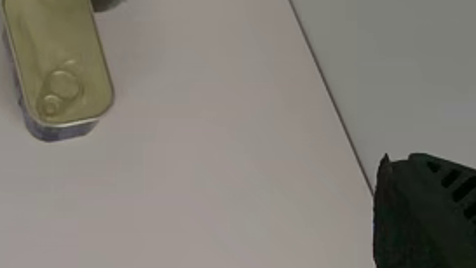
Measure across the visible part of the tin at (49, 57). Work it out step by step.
Physical size: about 5.6 cm
Edges: (12, 65), (101, 47)
Size in pixels = sqrt((101 - 12)^2 + (65 - 47)^2) = 91 px
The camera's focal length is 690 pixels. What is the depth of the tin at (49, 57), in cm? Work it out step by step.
Depth = focal length * physical size / size in pixels = 690 * 5.6 / 91 = 42.5 cm
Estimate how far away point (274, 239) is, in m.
0.486
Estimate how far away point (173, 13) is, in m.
0.517
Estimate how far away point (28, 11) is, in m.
0.431
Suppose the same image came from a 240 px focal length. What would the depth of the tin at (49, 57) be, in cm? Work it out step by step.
Depth = focal length * physical size / size in pixels = 240 * 5.6 / 91 = 14.8 cm
